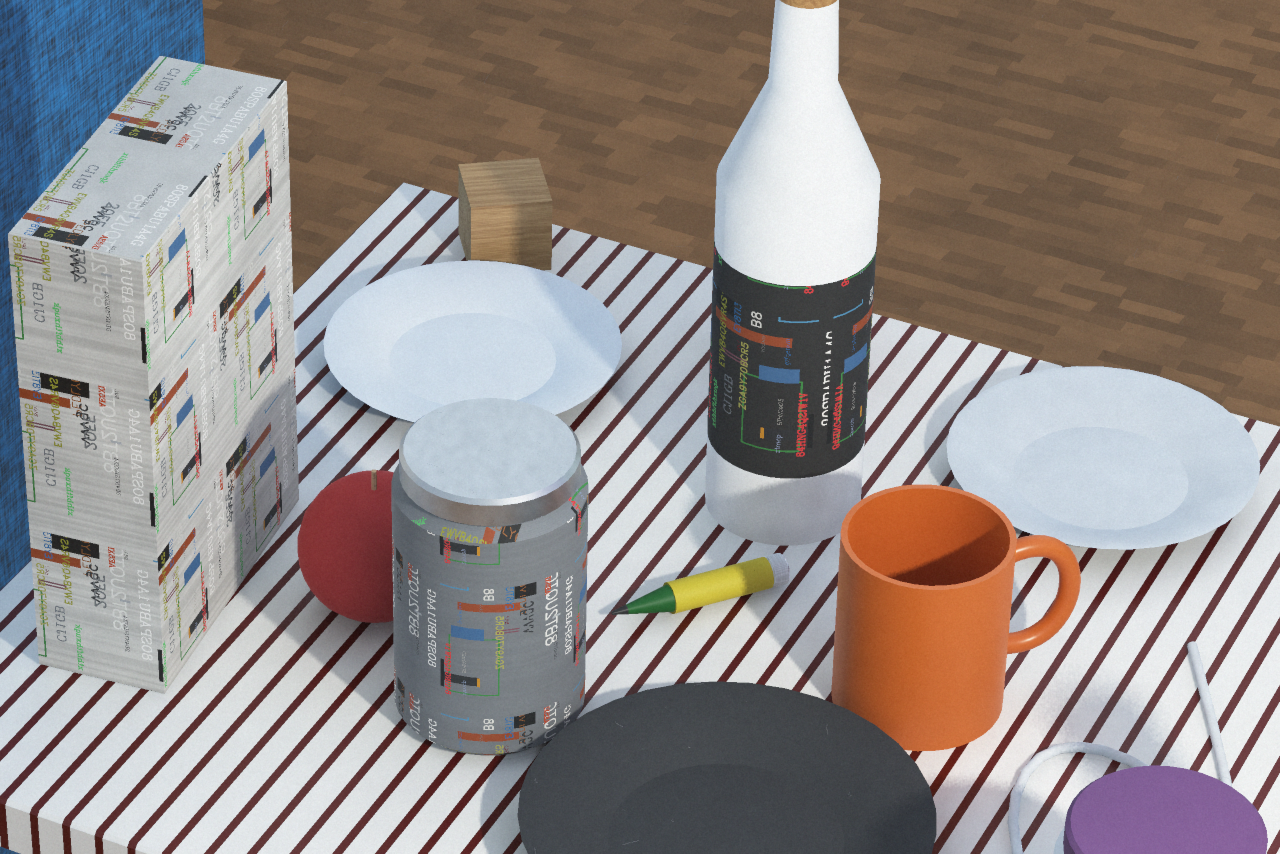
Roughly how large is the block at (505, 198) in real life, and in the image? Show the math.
Physical size ≈ 5.5 cm
Opposite edges: (505, 160), (505, 262)
Size in pixels = 262 - 160 = 102 px
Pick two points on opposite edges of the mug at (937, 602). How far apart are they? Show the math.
Physical size ≈ 11.3 cm
Opposite edges: (872, 722), (991, 504)
Size in pixels = √((991 - 872)² + (722 - 504)²) = 248 px
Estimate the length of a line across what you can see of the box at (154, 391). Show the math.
Physical size ≈ 28.3 cm
Opposite edges: (145, 72), (163, 693)
Size in pixels = √((163 - 145)² + (693 - 72)²) = 621 px
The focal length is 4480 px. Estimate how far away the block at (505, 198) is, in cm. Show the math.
Distance = focal length · physical size / size in pixels = 4480 · 5.5 / 102 = 241.6 cm
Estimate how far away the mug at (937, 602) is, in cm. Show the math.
Distance = focal length · physical size / size in pixels = 4480 · 11.3 / 248 = 204.1 cm
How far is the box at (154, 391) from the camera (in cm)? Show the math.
Distance = focal length · physical size / size in pixels = 4480 · 28.3 / 621 = 204.2 cm
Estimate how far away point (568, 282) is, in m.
2.309
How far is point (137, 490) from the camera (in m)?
1.986
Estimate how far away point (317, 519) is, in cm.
206.9
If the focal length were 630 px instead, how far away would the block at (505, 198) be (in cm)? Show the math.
Distance = focal length · physical size / size in pixels = 630 · 5.5 / 102 = 34.0 cm
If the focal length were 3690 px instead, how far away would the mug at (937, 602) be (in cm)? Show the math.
Distance = focal length · physical size / size in pixels = 3690 · 11.3 / 248 = 168.1 cm
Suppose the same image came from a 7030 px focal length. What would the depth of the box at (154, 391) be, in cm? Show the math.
Distance = focal length · physical size / size in pixels = 7030 · 28.3 / 621 = 320.4 cm
